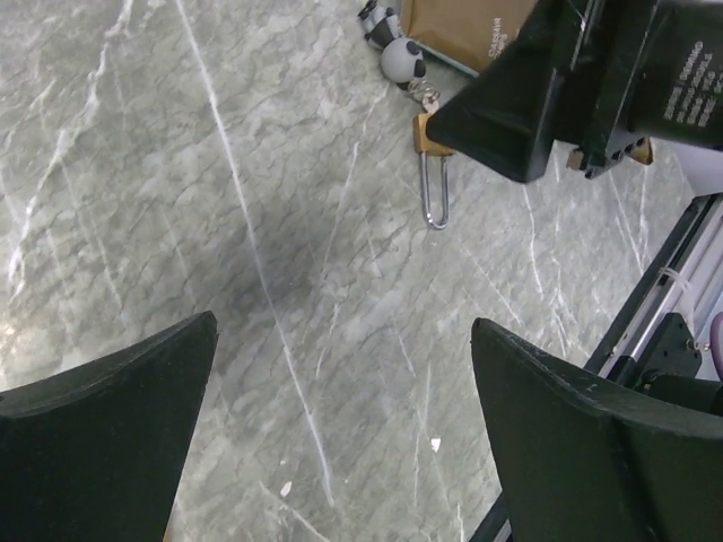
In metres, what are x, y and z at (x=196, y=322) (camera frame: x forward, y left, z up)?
(0.133, 0.050, -0.015)

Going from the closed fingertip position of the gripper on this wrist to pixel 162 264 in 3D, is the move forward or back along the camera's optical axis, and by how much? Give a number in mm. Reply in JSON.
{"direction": "forward", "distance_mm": 78}

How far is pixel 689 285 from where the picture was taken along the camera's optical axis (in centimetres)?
46.7

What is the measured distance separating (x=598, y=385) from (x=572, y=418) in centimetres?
1.6

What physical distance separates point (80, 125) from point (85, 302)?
8.6cm

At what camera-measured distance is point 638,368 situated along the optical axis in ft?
1.35

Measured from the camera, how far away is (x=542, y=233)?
1.203 feet

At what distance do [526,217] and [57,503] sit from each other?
35.2 centimetres

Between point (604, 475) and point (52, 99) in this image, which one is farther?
point (52, 99)

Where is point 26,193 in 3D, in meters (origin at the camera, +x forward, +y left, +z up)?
(0.202, 0.154, 0.037)

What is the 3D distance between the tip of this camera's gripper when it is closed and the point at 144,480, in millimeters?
72

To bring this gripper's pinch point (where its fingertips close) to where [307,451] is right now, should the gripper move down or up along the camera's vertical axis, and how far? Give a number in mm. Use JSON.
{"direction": "down", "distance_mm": 86}

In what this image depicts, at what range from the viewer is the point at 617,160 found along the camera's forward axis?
220mm

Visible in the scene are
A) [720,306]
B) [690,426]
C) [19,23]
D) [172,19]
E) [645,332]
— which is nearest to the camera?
[690,426]

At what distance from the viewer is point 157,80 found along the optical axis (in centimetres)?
23.3

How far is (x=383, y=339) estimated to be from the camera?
11.30 inches

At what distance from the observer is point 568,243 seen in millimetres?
382

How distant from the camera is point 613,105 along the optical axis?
0.19m

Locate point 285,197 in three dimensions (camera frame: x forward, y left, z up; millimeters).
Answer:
(262, 44, 46)

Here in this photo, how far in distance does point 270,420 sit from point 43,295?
129 millimetres

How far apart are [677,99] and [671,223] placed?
348 millimetres

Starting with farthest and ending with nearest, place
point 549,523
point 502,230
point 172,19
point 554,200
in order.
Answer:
point 554,200 > point 502,230 > point 172,19 > point 549,523

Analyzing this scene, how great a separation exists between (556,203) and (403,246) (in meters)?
0.17

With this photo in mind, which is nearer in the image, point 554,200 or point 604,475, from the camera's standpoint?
point 604,475

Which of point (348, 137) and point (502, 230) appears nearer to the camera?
point (348, 137)

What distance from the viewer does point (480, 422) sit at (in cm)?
32.1

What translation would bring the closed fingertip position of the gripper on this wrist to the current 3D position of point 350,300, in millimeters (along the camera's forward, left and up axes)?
(129, 0, 1)
